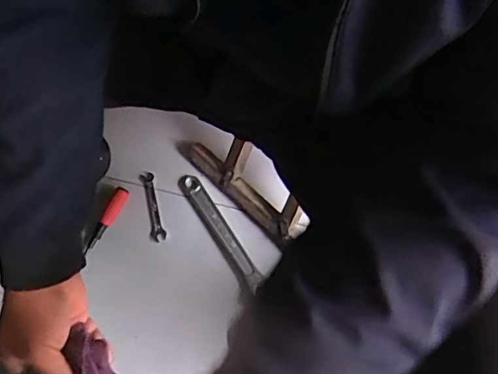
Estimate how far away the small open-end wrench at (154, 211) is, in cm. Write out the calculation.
Edges: (146, 171), (159, 242)
Real span across the line of sight: about 12.1 cm
Span in pixels = sqrt((159 - 146)^2 + (242 - 171)^2) = 72 px
Focal length: about 520 px
Distance = focal length * real span / span in pixels = 520 * 12.1 / 72 = 87.4 cm
